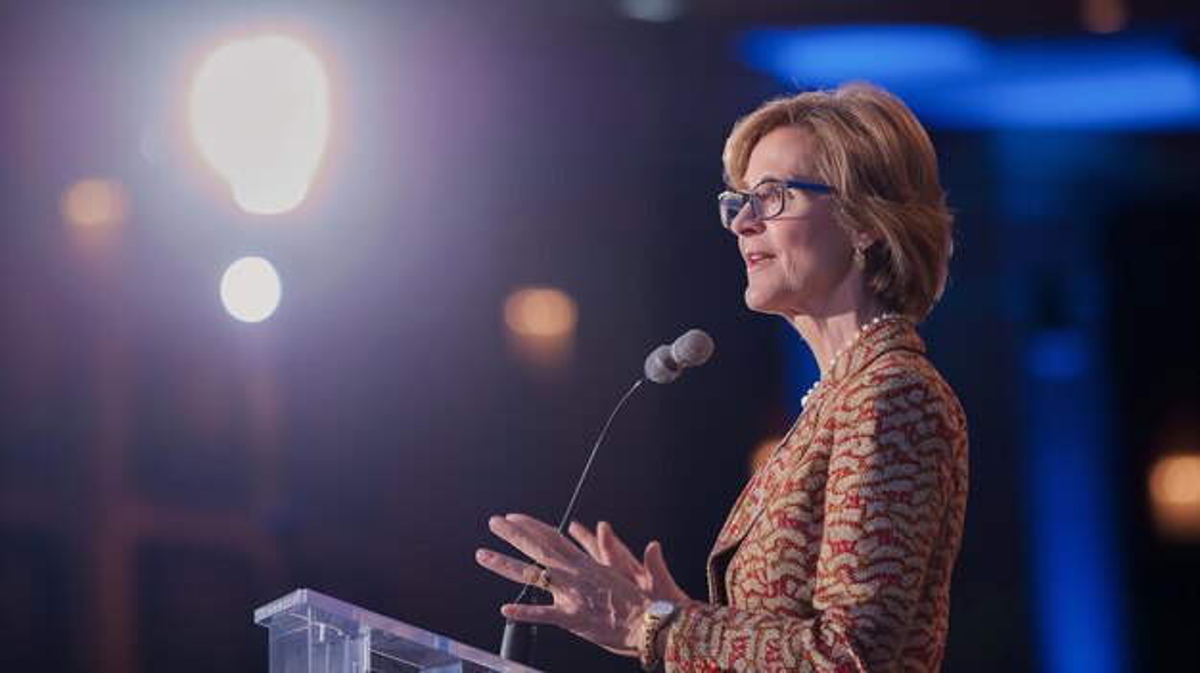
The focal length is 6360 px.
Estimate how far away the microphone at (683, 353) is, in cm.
588.4
